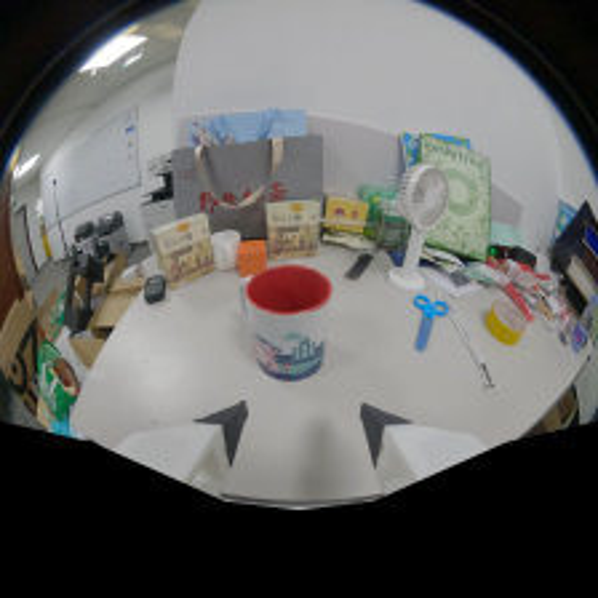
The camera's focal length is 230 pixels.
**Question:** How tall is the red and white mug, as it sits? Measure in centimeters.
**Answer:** 9.3

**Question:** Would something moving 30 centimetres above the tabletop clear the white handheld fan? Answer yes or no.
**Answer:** yes

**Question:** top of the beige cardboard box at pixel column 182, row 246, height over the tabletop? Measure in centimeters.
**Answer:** 10.7

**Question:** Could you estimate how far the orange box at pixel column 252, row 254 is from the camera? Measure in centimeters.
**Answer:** 37.9

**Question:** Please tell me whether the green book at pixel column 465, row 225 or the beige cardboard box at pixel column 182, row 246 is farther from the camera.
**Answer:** green book

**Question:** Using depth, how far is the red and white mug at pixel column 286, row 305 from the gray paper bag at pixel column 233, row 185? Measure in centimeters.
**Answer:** 27.4

